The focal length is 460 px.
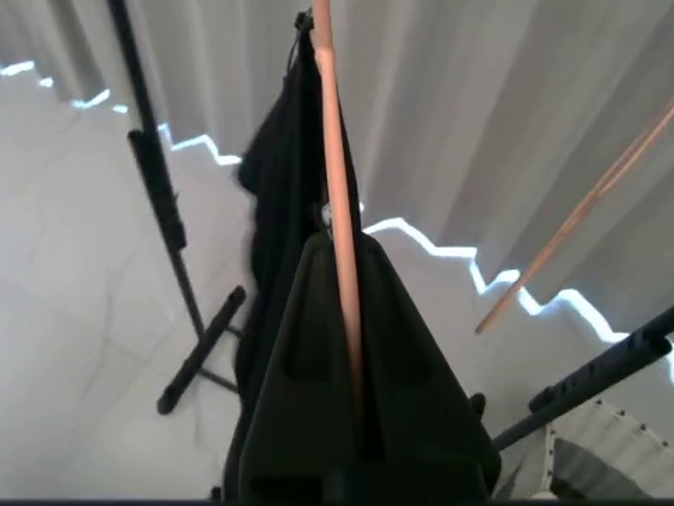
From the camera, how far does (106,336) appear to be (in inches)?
47.56

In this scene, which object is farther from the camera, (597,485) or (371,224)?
(371,224)

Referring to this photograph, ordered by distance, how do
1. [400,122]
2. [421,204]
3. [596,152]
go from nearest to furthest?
[596,152]
[400,122]
[421,204]

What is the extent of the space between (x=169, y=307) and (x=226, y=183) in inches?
19.29

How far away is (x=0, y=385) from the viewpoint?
1100mm

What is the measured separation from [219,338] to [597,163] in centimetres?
101.1

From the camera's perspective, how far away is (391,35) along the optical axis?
1.034 m

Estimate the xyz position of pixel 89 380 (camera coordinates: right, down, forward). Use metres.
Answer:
(-0.647, 0.333, 1.138)

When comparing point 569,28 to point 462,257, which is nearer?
point 569,28

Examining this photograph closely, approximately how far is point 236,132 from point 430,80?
691 millimetres

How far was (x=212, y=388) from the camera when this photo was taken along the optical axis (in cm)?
116.4

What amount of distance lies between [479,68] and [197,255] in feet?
3.023

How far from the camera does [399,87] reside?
112.6cm

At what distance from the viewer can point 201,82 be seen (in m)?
1.396

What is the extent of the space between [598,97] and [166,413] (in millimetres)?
1200

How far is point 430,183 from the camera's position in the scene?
1.319 m

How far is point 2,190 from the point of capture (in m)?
1.434

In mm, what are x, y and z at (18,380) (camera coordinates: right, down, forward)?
(-826, 331, 1115)

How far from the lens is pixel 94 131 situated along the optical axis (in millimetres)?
1621

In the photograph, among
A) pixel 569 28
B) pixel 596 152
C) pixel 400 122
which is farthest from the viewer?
pixel 400 122

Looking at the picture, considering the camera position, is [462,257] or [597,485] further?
[462,257]

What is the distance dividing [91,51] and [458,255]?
1.429 m

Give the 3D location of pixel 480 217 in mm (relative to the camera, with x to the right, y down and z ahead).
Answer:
(405, -101, 1326)
